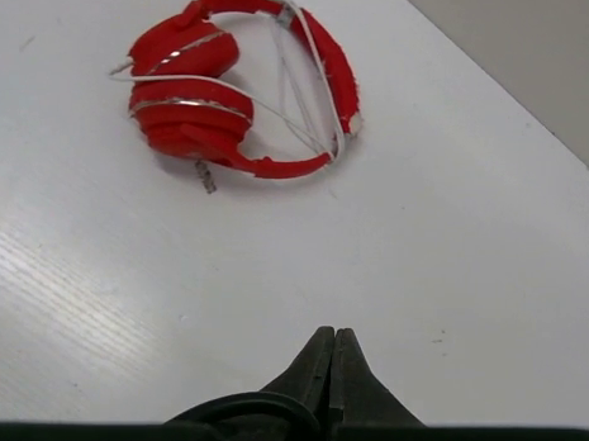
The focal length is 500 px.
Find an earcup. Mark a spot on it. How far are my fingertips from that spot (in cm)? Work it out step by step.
Where the fingertips would meet: at (334, 338), depth ≈ 14.9 cm
Earcup: at (164, 107), depth ≈ 35.9 cm
Forward = object depth - fingertip depth = 35.9 - 14.9 = 21.0 cm
Right of the fingertips ≈ -13.2 cm
Down from the fingertips ≈ -14.0 cm
Distance = √(forward² + right² + down²) = √(21.0² + (-13.2)² + (-14.0)²) = 28.5 cm
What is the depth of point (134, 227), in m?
0.400
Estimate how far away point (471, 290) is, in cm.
50.0
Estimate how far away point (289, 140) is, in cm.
46.3
